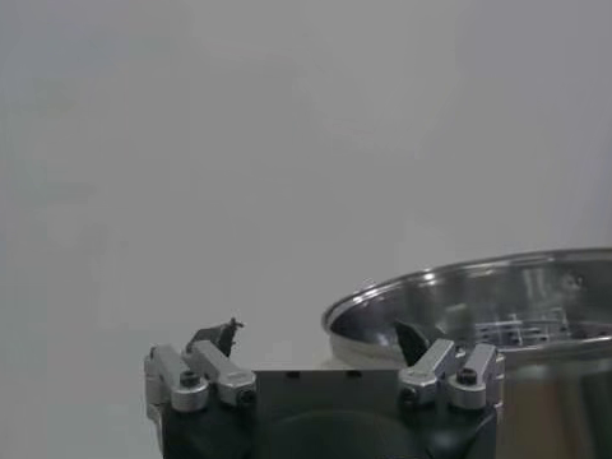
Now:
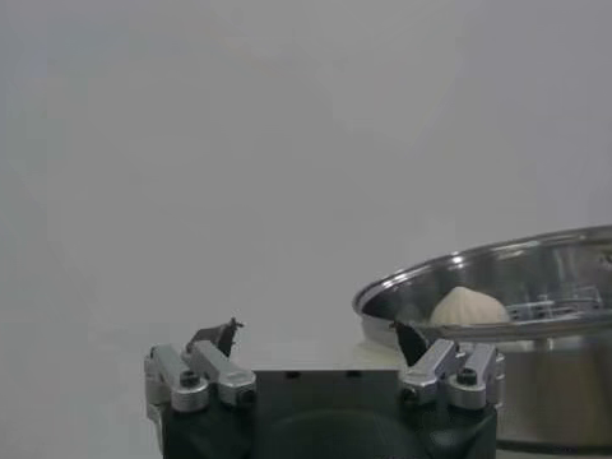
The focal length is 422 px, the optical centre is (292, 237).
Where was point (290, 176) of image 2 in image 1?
[267, 183]
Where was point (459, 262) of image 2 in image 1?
[430, 278]
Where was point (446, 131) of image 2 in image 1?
[426, 145]
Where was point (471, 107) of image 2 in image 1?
[451, 122]
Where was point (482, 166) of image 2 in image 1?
[460, 181]
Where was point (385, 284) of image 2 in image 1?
[356, 300]
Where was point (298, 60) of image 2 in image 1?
[281, 66]
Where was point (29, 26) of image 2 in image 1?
[3, 15]
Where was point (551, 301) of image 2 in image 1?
[519, 321]
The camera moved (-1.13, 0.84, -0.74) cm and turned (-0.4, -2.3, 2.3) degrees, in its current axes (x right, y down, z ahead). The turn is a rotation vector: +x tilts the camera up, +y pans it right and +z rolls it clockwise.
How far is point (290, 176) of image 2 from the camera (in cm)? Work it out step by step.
Same point in image 1: (267, 183)
Lens distortion: small
Corrected for the turn = (267, 183) rotated by (0.4, 2.3, -2.3) degrees = (282, 181)
Disparity in x = 282 - 290 = -8 px, too small to triangulate
Depth ~ 64.3 cm
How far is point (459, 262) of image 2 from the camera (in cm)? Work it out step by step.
Same point in image 1: (430, 278)
Lens distortion: small
Corrected for the turn = (430, 278) rotated by (0.4, 2.3, -2.3) degrees = (450, 270)
Disparity in x = 450 - 459 = -9 px, too small to triangulate
Depth ~ 44.4 cm
